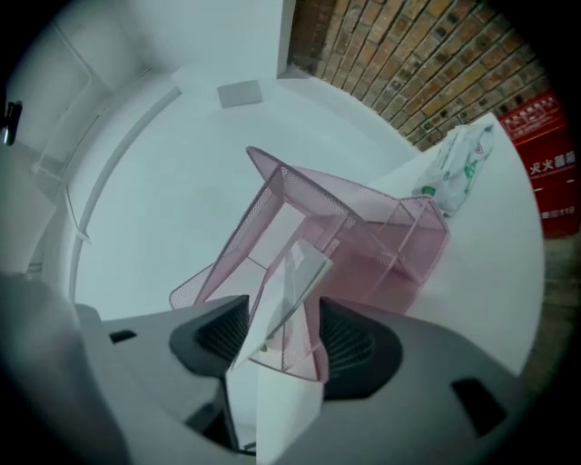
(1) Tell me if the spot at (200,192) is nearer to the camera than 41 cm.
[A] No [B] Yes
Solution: A
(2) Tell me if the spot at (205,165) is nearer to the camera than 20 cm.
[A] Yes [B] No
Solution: B
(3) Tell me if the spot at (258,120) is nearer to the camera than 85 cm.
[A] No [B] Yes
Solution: B
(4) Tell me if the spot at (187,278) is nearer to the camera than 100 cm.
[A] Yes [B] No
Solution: A
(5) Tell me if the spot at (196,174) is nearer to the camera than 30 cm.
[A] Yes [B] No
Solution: B
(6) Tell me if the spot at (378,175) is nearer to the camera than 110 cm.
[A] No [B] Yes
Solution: B
